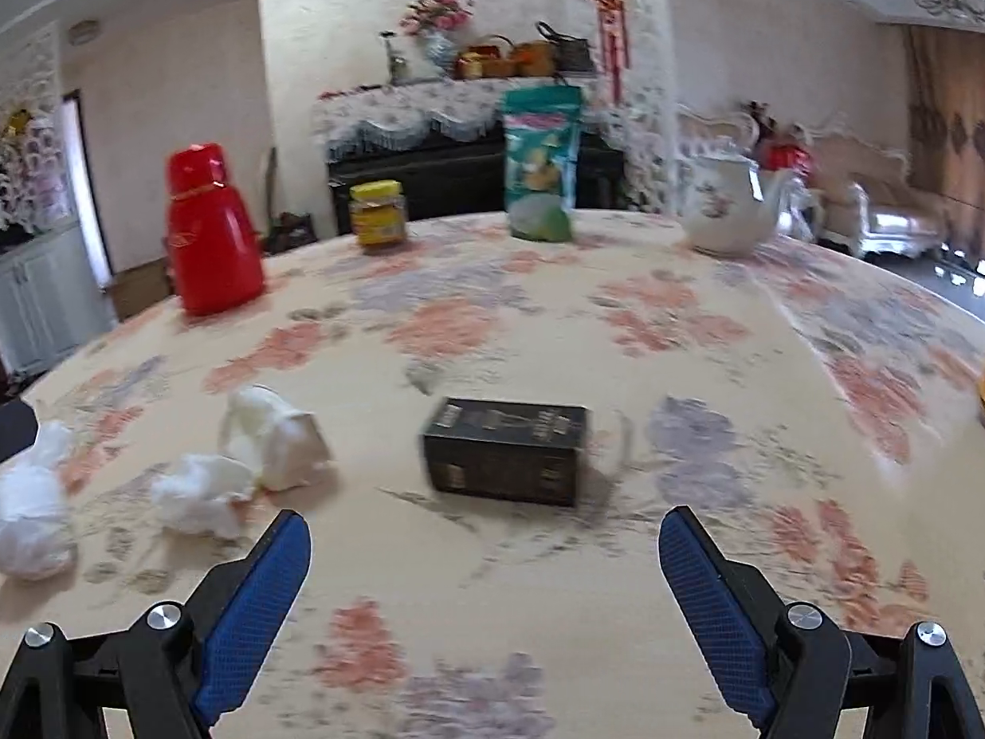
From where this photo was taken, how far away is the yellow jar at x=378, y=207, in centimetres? Somewhere near 71.9 cm.
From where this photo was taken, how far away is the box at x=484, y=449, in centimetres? Somewhere near 24.6 cm.
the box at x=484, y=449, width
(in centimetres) I'd estimate 5.2 cm.
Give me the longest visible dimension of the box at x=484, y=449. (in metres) It measures roughly 0.084 m.
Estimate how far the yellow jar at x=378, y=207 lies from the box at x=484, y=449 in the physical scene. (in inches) roughly 23.3 in
